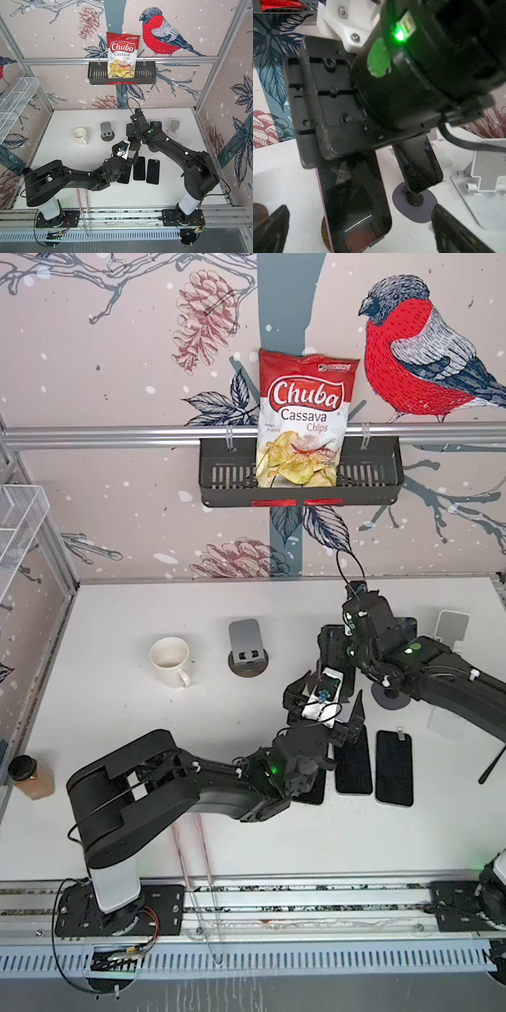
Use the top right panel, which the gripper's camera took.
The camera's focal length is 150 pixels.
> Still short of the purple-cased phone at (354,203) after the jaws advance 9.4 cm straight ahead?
No
